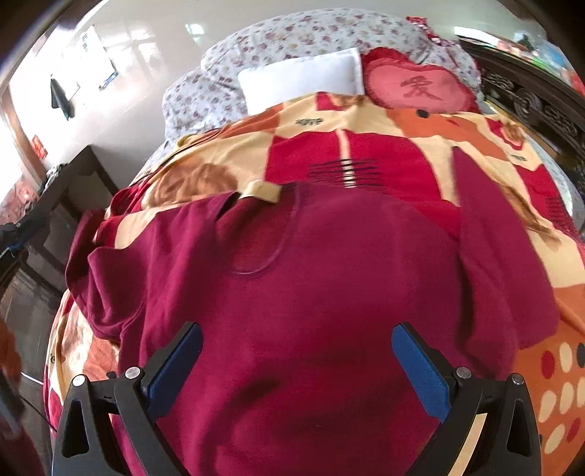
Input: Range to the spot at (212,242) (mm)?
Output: 220
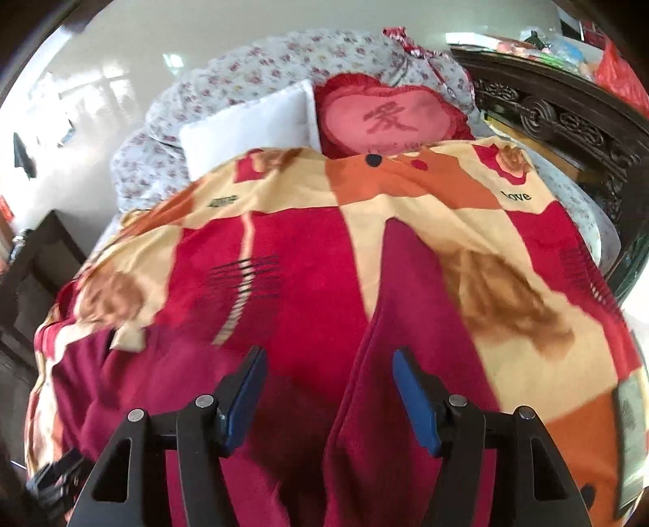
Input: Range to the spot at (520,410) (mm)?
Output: 62
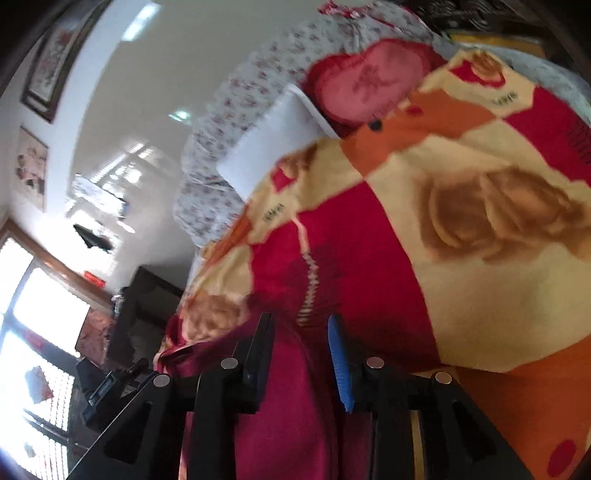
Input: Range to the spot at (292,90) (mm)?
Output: 554
